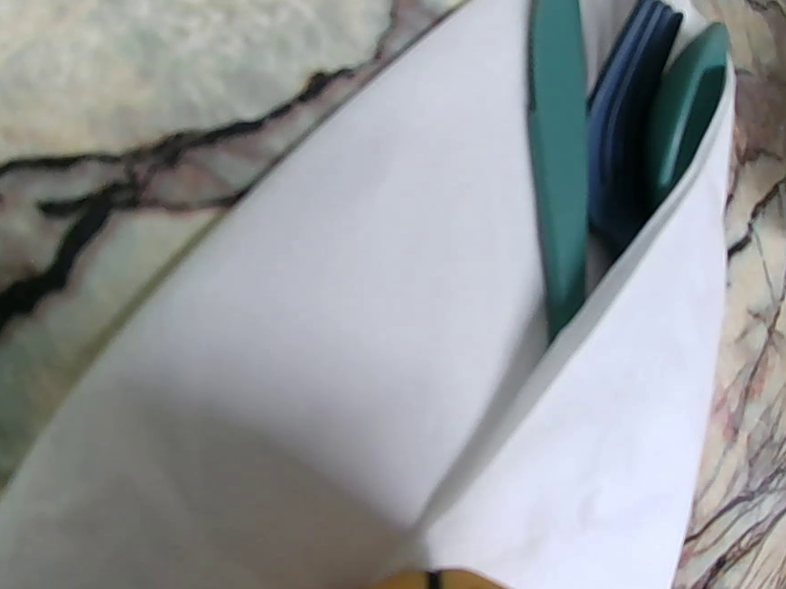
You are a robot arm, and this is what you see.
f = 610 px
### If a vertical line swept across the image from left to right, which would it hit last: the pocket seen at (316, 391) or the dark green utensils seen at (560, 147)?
the dark green utensils

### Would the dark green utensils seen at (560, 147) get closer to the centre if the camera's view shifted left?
no

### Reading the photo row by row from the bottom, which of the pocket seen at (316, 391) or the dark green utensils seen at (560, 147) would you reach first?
the pocket

